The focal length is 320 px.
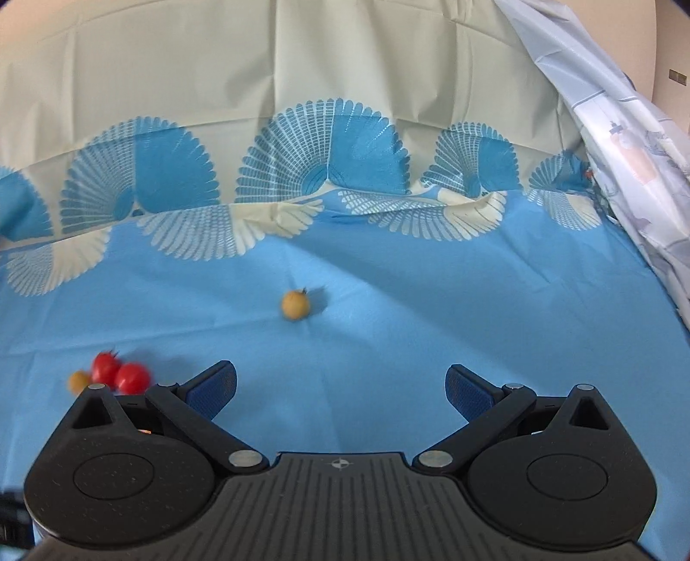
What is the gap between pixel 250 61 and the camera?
1.191 feet

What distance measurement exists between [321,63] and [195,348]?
16.11 inches

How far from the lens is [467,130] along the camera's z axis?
0.502 m

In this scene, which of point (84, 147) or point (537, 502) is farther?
point (84, 147)

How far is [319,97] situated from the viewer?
1.339 feet

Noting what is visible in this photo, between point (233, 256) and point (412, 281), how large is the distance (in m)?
0.205

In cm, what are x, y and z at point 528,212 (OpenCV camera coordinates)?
(30.0, -12.5, 45.0)

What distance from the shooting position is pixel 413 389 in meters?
0.238

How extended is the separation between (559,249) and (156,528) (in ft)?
1.696

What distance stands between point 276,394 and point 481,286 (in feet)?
0.807

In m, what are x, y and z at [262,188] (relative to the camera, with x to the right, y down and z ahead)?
(-0.117, -0.149, 0.452)

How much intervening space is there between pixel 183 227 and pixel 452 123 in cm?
46.2

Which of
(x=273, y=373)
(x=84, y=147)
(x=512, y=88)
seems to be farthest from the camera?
(x=512, y=88)

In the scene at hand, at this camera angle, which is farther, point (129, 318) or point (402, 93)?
point (402, 93)

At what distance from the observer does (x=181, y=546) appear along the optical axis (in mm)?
32

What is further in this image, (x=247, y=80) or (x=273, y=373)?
(x=247, y=80)

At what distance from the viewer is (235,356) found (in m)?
0.259

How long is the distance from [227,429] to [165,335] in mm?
120

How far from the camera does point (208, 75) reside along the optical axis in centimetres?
35.6

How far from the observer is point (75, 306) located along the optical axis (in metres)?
0.288

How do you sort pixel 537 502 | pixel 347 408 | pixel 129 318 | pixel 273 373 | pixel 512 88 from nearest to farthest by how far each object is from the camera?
pixel 537 502 < pixel 347 408 < pixel 273 373 < pixel 129 318 < pixel 512 88

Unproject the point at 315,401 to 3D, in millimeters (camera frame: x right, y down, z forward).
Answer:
(-19, 83, 230)

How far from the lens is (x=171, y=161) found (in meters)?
0.395
